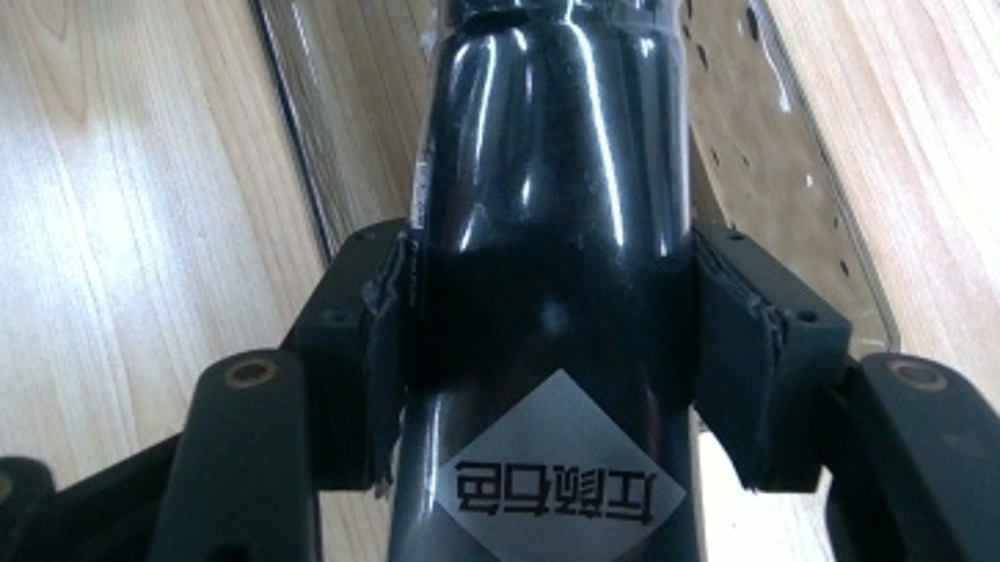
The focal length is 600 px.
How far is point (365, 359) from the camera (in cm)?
7.1
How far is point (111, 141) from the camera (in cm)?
25.5
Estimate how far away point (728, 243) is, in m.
0.091
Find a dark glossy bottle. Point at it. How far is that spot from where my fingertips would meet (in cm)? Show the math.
Where the fingertips would meet: pixel (539, 265), depth ≈ 11.2 cm
Dark glossy bottle: pixel (544, 475), depth ≈ 8.0 cm
Forward = object depth - fingertip depth = 8.0 - 11.2 = -3.2 cm
Right of the fingertips ≈ -0.2 cm
Down from the fingertips ≈ 2.6 cm
Distance = √(forward² + right² + down²) = √((-3.2)² + (-0.2)² + 2.6²) = 4.1 cm
